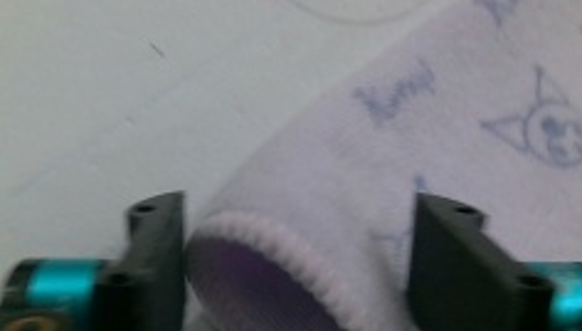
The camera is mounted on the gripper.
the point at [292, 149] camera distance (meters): 0.118
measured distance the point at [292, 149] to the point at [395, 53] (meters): 0.049
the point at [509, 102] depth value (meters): 0.146
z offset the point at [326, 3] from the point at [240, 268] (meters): 0.073
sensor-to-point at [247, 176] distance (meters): 0.109
